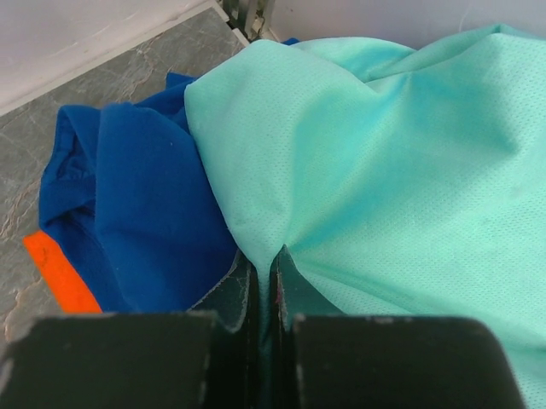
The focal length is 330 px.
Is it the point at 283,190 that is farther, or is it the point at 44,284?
the point at 44,284

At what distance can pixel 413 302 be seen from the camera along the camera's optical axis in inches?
5.67

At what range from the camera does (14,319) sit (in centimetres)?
17.4

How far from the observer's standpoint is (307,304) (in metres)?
0.082

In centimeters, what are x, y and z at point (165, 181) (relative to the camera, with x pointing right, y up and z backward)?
(-4.6, 1.0, -14.3)

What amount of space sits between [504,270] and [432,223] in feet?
0.130

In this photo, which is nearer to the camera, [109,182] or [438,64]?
[109,182]

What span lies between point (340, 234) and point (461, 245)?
53 millimetres

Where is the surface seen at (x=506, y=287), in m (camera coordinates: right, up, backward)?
(0.103, -0.036, -0.145)

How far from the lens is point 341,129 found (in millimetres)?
152

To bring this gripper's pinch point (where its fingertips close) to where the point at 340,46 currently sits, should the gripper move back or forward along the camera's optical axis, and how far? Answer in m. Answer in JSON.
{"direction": "forward", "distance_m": 0.027}

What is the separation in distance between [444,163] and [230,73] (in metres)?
0.104

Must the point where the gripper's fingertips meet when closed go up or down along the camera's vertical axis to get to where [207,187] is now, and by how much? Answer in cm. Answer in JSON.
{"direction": "up", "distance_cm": 2.9}

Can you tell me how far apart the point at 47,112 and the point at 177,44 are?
0.301 feet

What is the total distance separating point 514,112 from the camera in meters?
0.136

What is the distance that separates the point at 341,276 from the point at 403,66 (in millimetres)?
113

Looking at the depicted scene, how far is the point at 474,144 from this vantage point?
0.476ft

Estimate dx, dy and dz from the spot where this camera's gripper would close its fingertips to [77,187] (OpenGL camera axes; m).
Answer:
(-0.096, 0.030, -0.018)

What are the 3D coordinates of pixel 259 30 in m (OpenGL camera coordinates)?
(-0.009, 0.140, -0.266)

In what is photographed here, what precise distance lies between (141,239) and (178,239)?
0.049ft

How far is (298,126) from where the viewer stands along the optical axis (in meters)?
0.136

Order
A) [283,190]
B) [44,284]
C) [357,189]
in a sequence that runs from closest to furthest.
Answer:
[283,190] → [357,189] → [44,284]

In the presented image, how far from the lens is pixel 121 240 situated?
0.134 metres

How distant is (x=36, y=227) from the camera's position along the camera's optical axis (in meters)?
0.185

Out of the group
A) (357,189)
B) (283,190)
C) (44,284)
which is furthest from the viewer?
(44,284)

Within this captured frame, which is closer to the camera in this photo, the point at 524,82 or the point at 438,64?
the point at 524,82

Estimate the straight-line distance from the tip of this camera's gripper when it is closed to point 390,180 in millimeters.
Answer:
65
